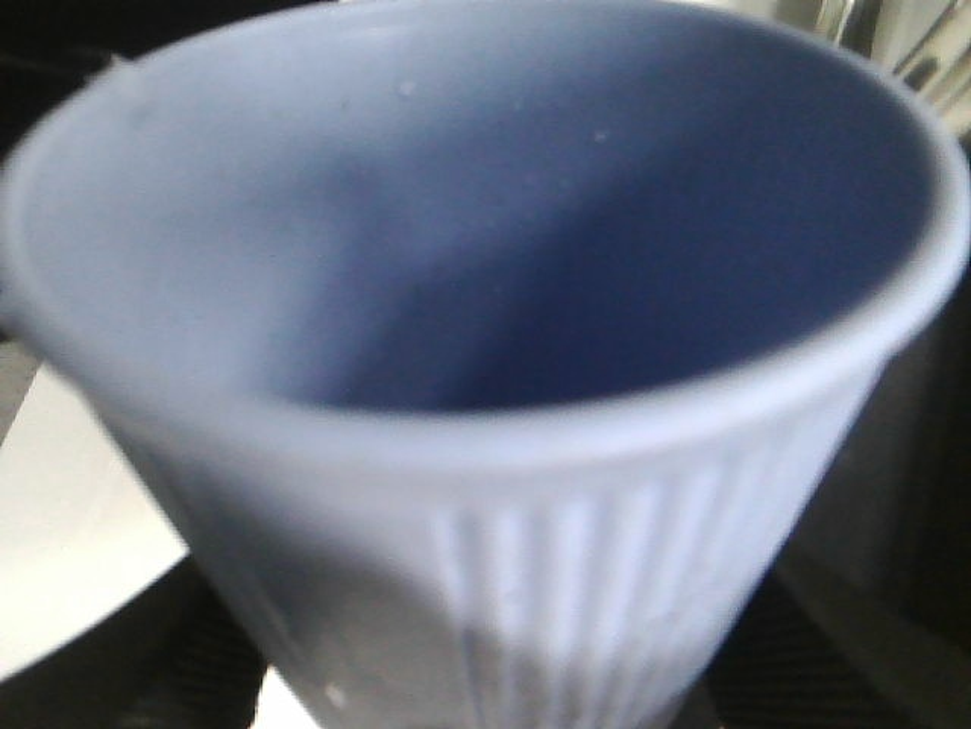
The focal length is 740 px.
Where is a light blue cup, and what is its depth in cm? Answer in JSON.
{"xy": [483, 319], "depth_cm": 12.2}
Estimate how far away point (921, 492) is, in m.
0.342
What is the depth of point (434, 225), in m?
0.112
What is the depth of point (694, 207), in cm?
9.5
